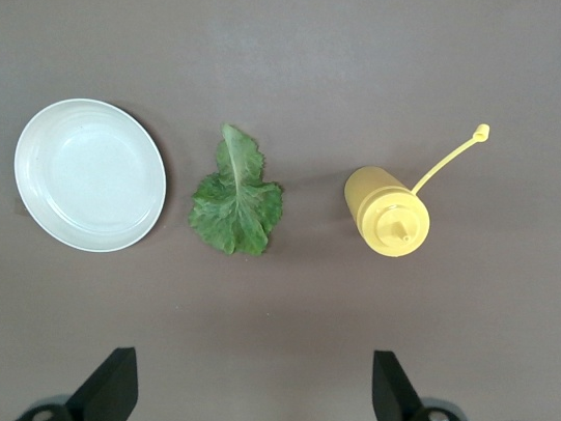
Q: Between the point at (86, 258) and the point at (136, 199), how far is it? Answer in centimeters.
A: 12.2 centimetres
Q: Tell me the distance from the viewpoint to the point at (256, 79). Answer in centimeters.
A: 49.5 centimetres
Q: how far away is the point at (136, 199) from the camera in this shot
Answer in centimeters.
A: 53.7 centimetres
